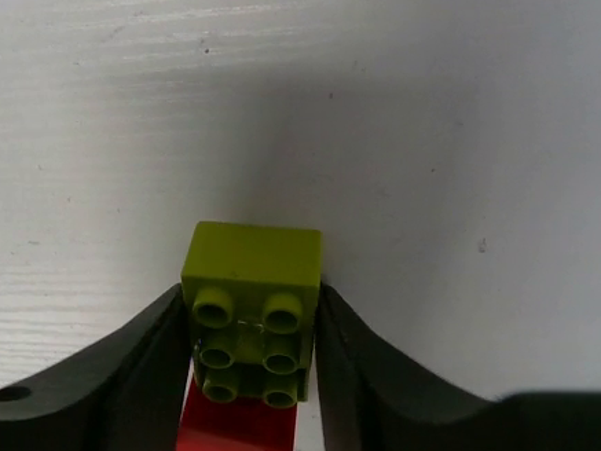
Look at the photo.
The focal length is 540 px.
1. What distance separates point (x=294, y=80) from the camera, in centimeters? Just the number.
10.8
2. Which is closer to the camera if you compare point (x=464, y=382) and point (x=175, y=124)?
point (x=175, y=124)
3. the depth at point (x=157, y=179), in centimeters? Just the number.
12.6
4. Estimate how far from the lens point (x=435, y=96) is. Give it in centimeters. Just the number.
10.9
